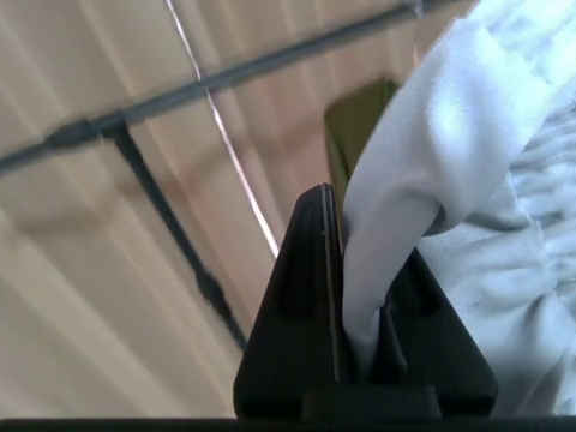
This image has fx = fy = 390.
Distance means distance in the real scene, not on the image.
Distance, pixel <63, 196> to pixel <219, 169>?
Straight line: 25.6cm.
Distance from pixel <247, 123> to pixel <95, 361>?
The distance is about 59.2cm.
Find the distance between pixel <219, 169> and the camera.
Looks like 71.9cm.
